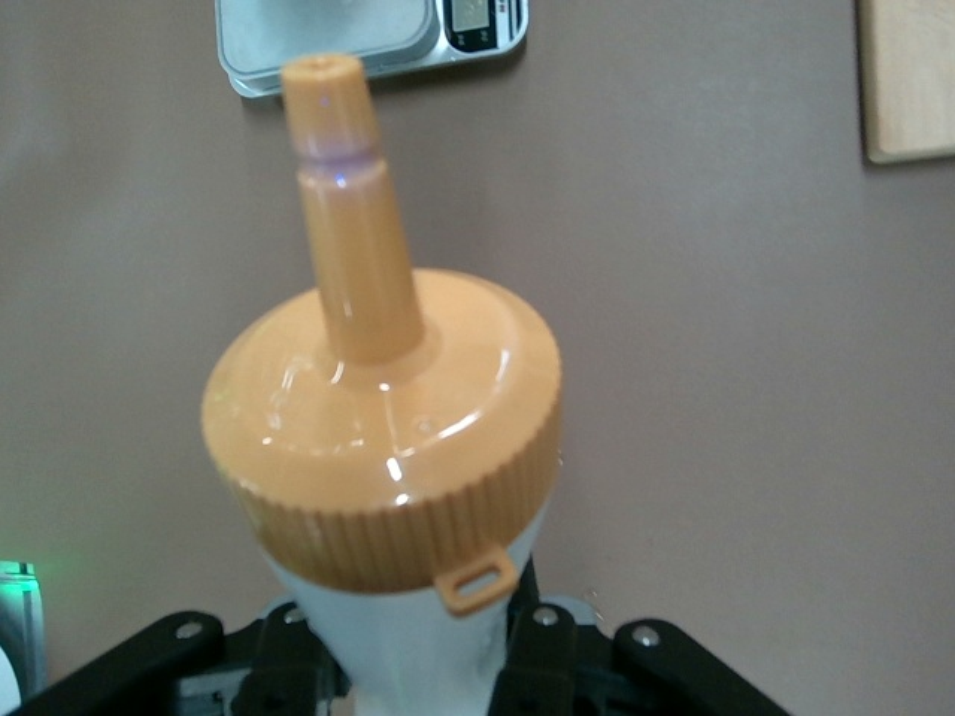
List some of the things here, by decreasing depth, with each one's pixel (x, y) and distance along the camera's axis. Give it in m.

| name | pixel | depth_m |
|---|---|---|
| silver digital kitchen scale | [255, 38] | 0.366 |
| wooden cutting board | [907, 46] | 0.295 |

